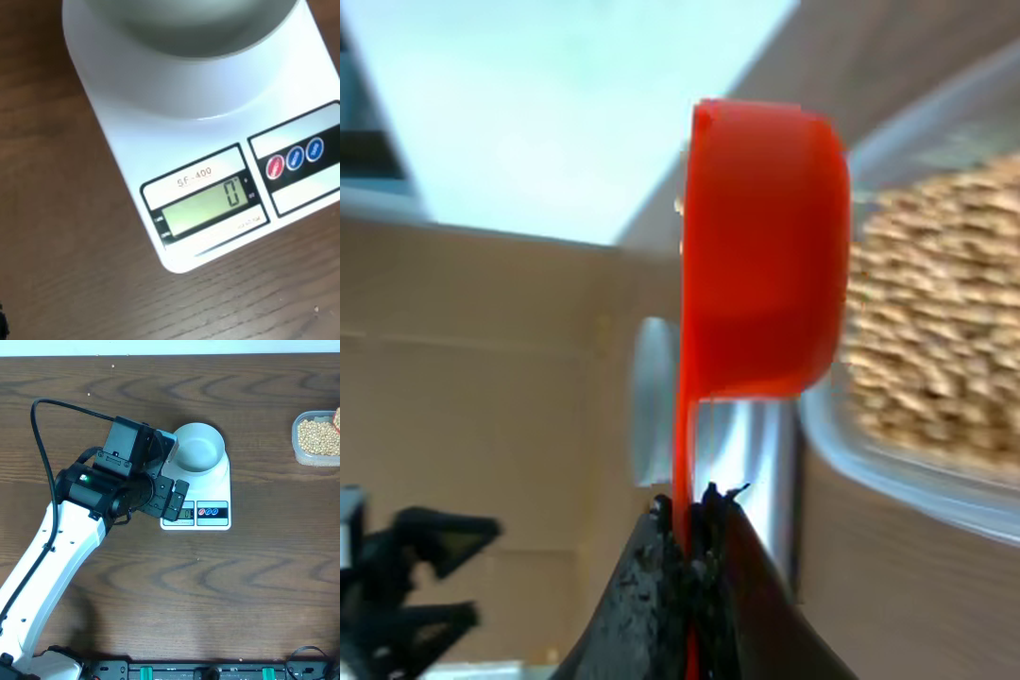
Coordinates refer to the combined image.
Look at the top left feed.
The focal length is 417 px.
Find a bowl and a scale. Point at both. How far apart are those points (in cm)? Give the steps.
Bowl: pixel (187, 0), depth ≈ 24.0 cm
Scale: pixel (210, 135), depth ≈ 25.6 cm
Offset across the image ≈ 7.8 cm
Depth offset = 25.6 - 24.0 = 1.6 cm
Total distance = sqrt(offset across the image^2 + depth offset^2) = sqrt(7.8^2 + 1.6^2) = 8.0 cm
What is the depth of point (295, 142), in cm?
26.5
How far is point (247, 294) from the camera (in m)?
0.277
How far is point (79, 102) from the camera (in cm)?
26.9
